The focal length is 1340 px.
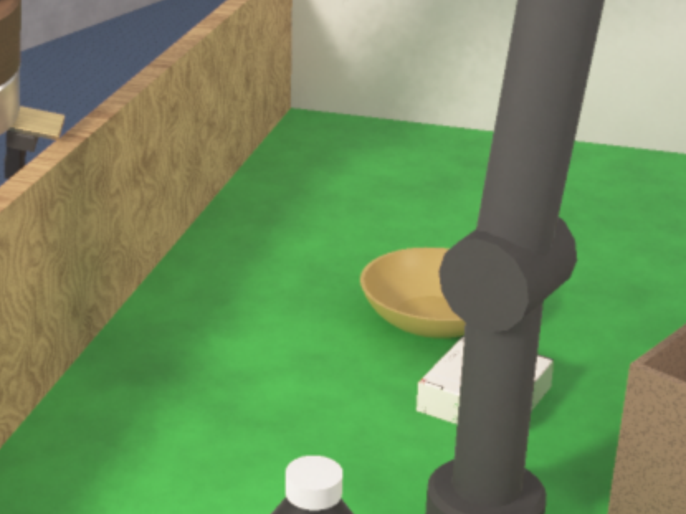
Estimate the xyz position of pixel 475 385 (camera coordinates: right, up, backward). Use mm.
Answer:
(81, -80, -832)

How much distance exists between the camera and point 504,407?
0.832m

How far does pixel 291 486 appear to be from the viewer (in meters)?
0.704

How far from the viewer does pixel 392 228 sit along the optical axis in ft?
4.291

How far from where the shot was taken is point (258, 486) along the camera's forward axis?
93.4 cm

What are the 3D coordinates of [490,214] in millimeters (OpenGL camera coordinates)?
(85, 25, -781)

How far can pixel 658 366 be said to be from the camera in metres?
0.889

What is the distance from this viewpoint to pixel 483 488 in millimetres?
861

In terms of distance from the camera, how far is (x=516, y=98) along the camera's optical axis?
29.18 inches

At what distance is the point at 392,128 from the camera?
154.5 centimetres

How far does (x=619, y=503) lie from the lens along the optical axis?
2.988 ft
